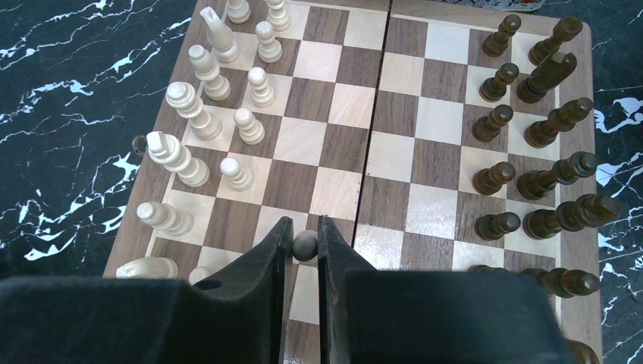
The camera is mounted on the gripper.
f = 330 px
1. Need depth of the spot at (73,67) from the camera. A rough figure will do.
0.26 metres
2. depth of the small light pawn at (305,246)
A rough figure will do.
0.13 metres
3. What depth would a depth sensor at the camera report for the spot at (42,247)? A rough figure will do.
0.22 metres
4. How much distance separates the camera from the spot at (475,81)? A rough figure will do.
0.22 metres
5. distance camera the spot at (142,86)
A rough figure will do.
0.26 metres
